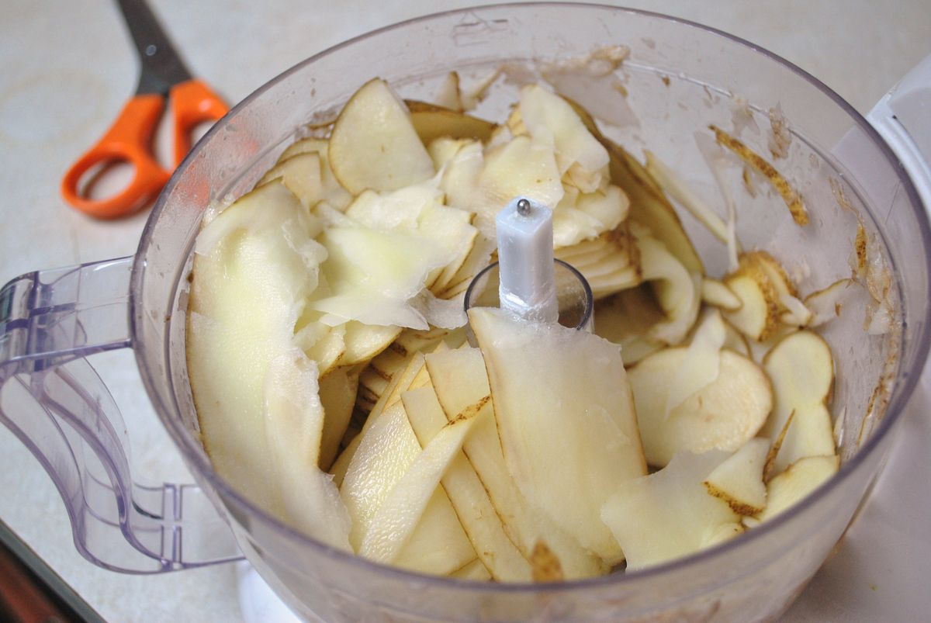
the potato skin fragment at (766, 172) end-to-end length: 1.5 inches
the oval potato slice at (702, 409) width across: 1.5 inches
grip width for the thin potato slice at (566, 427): 1.3 inches
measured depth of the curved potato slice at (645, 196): 15.8 inches
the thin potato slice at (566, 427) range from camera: 12.8 inches
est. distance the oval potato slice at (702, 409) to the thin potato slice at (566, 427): 2.5 inches
